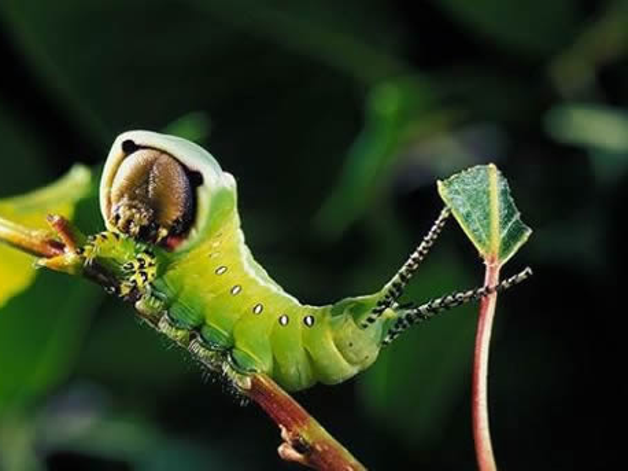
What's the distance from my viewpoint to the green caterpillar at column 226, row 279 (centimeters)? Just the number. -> 29
